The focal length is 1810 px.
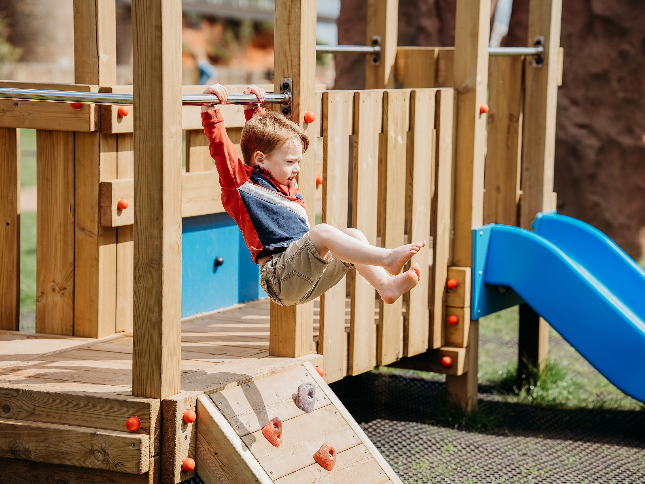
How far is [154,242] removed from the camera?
5863 millimetres

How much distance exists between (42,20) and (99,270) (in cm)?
5980

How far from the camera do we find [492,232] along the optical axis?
32.9 feet

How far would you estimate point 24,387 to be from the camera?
6.42 meters

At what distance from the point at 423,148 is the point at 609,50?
11.3 m

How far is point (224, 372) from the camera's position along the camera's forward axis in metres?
6.86

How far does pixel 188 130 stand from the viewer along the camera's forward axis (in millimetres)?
8871

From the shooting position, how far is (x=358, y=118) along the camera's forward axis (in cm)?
826

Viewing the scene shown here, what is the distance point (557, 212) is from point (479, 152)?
12.6 m

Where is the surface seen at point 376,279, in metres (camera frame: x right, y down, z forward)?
(0.19, 0.14, 6.55)

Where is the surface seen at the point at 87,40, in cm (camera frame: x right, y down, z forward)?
(-107, -92, 830)

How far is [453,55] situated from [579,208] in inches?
392

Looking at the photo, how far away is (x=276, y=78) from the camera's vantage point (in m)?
7.21

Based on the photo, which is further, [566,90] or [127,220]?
[566,90]

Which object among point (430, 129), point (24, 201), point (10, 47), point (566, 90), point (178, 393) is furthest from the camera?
point (10, 47)

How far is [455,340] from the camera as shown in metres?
9.98

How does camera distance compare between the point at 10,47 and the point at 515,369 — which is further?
the point at 10,47

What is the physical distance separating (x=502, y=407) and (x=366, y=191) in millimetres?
2936

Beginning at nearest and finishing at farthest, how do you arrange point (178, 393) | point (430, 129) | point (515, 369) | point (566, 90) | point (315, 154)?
1. point (178, 393)
2. point (315, 154)
3. point (430, 129)
4. point (515, 369)
5. point (566, 90)

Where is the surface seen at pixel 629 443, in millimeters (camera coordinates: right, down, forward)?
(1659, 1089, 9779)

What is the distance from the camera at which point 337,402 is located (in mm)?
7172

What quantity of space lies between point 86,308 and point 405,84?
4131 millimetres

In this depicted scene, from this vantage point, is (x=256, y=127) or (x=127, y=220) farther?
(x=127, y=220)
